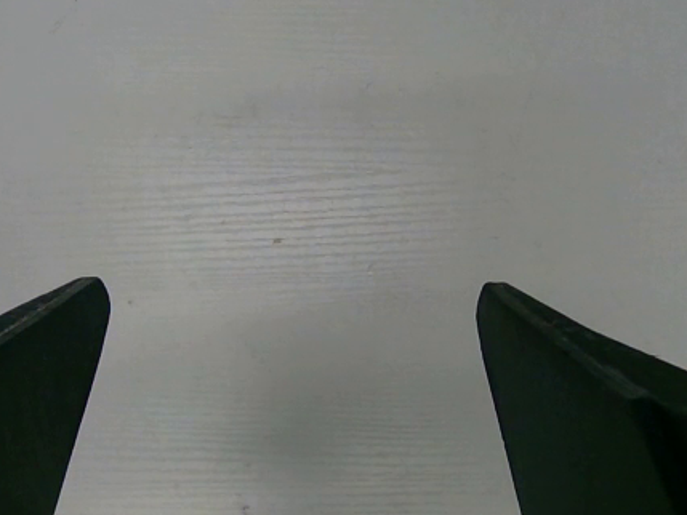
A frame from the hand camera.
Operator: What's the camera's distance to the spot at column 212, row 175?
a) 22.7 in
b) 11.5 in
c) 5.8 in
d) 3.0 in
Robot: b
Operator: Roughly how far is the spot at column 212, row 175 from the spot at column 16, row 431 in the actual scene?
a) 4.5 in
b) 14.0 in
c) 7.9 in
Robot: c
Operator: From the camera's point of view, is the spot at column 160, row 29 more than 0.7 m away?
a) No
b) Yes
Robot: a
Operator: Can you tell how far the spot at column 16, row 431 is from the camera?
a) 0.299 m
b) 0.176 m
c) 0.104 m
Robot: c
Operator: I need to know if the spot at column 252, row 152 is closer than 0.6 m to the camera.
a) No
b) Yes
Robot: b
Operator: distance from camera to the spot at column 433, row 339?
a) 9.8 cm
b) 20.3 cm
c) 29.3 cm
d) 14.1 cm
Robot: c
